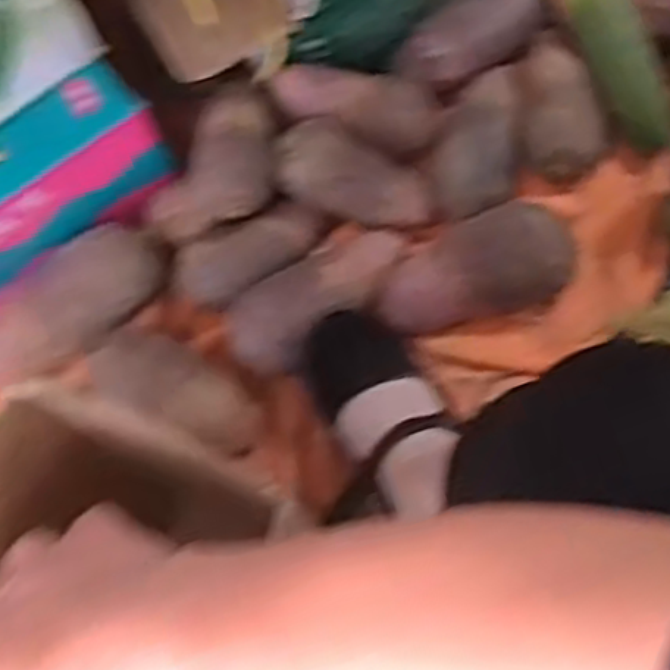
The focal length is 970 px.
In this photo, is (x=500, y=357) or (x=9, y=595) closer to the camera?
(x=9, y=595)

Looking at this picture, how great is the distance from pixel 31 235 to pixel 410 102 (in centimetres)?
31.9

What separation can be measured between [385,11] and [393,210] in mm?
175

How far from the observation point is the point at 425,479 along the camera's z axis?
0.629 m

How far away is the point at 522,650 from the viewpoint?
27.0 centimetres

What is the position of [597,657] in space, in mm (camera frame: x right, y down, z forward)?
(71, 87, 260)

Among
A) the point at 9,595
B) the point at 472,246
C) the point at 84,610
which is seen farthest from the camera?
the point at 472,246

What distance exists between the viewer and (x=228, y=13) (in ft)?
2.599

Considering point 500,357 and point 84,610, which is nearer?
point 84,610

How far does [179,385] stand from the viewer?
2.544 feet

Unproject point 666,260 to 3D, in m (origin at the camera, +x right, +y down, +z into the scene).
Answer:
(0.287, -0.064, 0.811)

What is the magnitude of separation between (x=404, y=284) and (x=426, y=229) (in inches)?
2.68

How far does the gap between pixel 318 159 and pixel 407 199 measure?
0.290 feet

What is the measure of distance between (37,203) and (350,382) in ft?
0.891

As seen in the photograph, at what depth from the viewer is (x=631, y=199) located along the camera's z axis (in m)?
0.822

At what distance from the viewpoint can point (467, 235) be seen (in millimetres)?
761

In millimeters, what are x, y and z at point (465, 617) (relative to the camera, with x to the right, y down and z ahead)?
(38, 80, 280)

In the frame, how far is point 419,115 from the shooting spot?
2.681 feet

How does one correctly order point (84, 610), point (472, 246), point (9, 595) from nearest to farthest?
point (84, 610) < point (9, 595) < point (472, 246)

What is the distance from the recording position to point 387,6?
828mm

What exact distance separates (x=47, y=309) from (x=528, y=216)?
0.368 metres

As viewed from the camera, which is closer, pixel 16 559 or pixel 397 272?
pixel 16 559

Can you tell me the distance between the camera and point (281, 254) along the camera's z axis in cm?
82.1
